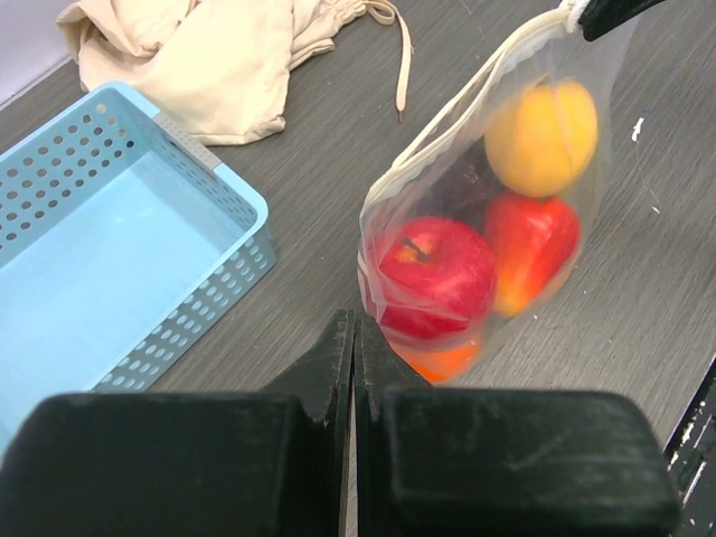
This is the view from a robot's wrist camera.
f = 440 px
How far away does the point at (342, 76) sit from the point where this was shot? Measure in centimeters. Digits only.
47.5
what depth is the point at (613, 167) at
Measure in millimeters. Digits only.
417
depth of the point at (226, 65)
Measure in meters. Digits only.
0.432
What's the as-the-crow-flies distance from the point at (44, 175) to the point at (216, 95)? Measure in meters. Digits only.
0.169
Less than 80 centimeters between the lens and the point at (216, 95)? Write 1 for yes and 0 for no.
1
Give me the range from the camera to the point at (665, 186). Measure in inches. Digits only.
16.0
